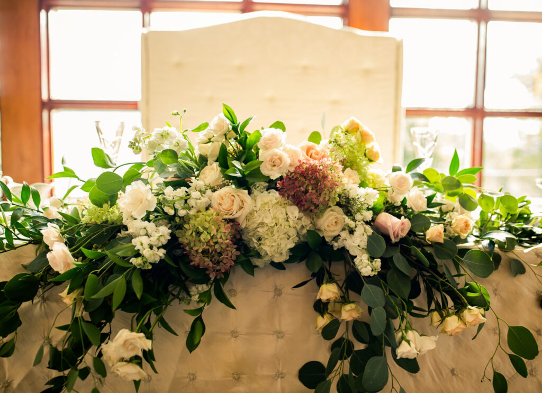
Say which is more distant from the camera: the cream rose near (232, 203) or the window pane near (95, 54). the window pane
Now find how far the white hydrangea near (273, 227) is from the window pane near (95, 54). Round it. 2.4 m
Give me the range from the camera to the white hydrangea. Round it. 0.8 m
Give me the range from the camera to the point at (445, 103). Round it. 2.8 m
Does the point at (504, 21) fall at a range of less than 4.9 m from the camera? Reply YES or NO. YES
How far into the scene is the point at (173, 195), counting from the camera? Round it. 0.8 m
